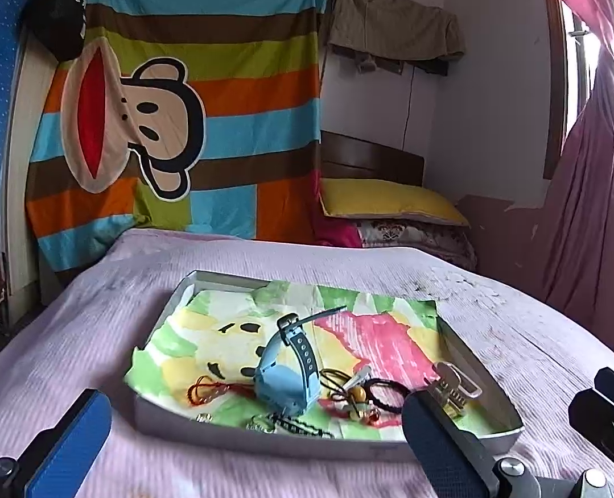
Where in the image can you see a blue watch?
[283,381]

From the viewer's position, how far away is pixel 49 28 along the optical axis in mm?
778

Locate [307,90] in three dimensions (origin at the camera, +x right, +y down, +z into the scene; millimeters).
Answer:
(23, -763, 1568)

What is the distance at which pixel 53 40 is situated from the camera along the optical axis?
2.848 feet

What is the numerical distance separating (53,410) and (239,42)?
178.8 cm

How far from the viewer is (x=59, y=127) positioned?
3.599 feet

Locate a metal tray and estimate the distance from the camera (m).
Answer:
[320, 443], 0.217 m

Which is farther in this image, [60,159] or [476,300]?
[60,159]

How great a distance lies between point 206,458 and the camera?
20.4 centimetres

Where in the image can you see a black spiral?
[288, 426]

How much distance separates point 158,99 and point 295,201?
78.3 cm

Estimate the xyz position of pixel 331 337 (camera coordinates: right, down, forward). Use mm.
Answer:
(31, 105, 411)

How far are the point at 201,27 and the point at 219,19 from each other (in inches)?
4.09

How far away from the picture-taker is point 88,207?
3.696 feet

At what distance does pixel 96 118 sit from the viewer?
1170mm

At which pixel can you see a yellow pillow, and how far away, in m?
(388, 199), 1.438 m

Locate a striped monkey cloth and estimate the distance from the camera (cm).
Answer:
[194,125], 148.4 cm

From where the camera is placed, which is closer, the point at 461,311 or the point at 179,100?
the point at 461,311

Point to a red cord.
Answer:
[209, 389]

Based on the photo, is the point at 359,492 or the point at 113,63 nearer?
the point at 359,492

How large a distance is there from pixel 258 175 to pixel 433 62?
130.2cm

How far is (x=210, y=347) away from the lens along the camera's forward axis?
333 millimetres

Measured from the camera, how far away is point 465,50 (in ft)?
5.41
